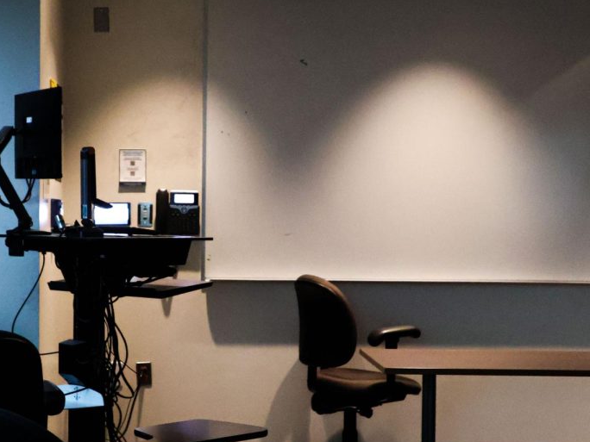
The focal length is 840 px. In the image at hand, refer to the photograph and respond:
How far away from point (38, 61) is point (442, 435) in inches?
114

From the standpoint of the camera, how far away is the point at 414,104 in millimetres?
4670

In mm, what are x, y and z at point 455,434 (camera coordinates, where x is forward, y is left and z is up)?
(4683, -875, -1179)

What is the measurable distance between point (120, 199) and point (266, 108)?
0.94 meters

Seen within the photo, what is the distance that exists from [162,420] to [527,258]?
2189mm

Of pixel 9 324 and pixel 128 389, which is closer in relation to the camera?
pixel 9 324

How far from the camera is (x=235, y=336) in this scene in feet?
15.0

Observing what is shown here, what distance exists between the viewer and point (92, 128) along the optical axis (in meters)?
4.50

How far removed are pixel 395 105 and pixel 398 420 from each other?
1.73m

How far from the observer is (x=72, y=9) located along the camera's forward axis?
4.48 meters

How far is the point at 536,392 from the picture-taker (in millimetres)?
4740

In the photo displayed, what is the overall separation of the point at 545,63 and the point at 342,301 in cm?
180

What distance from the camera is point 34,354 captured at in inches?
106

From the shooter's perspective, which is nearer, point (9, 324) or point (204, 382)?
point (9, 324)

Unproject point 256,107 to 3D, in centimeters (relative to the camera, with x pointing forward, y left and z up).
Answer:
(458, 21, 62)

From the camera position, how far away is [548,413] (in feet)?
15.6

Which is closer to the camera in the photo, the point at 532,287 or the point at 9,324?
the point at 9,324

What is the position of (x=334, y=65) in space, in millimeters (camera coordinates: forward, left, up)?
(4628, -208, 848)

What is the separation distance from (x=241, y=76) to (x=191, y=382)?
1.70m

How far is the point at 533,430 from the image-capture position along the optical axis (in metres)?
4.74

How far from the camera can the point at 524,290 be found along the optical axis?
4.73 m
